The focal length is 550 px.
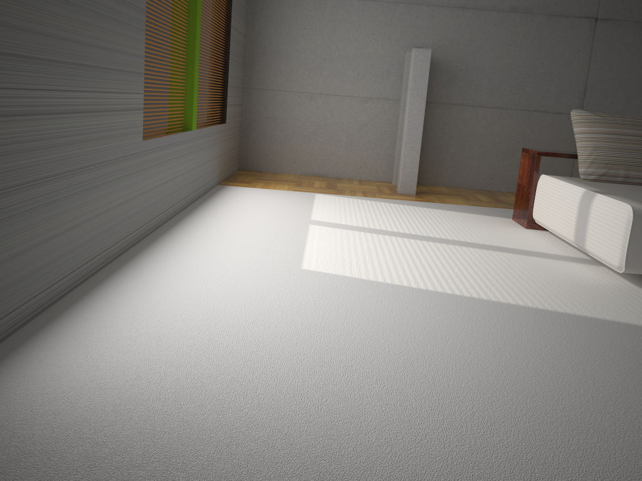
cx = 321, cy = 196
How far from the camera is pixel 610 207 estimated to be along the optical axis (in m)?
3.68

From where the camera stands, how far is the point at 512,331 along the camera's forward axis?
2.65 meters

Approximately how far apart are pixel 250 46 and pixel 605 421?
6.24 m

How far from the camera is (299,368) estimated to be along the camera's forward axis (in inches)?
83.2

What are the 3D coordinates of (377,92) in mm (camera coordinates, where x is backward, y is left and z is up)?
(-7258, -743, 1361)

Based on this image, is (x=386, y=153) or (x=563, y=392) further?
(x=386, y=153)

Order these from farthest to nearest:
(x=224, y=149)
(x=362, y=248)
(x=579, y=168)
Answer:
(x=224, y=149) > (x=579, y=168) > (x=362, y=248)

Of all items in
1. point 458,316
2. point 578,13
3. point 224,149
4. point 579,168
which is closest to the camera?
point 458,316

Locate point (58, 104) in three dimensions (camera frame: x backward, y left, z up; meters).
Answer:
(-2.42, 1.14, 0.40)

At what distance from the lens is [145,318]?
96.6 inches

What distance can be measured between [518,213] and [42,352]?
14.4 ft

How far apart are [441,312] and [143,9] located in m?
2.47

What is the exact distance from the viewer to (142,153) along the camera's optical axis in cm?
356

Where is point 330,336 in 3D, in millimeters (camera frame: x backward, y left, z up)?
(-2421, -40, -614)

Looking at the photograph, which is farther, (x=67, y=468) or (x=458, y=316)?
(x=458, y=316)

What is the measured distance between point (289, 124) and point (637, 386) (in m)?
5.69

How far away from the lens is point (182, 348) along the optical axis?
7.22 ft

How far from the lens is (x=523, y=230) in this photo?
16.4 ft

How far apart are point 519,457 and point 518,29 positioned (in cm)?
645

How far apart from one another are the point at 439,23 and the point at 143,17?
468 centimetres

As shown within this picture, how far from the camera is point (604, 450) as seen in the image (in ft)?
5.72

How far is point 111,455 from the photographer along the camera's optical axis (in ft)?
5.04

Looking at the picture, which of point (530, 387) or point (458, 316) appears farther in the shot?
point (458, 316)
